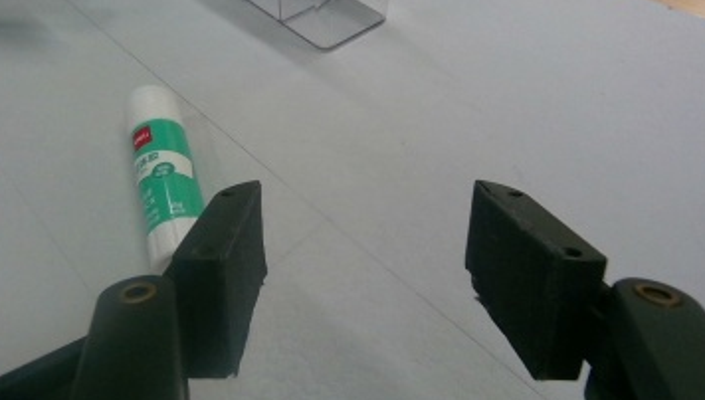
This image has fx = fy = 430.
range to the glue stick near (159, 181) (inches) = 6.7
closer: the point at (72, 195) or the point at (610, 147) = point at (72, 195)
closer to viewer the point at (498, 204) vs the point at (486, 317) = point at (498, 204)
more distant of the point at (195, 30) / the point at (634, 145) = point at (195, 30)
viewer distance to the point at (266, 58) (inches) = 10.1
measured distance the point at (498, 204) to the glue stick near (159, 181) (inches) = 5.3
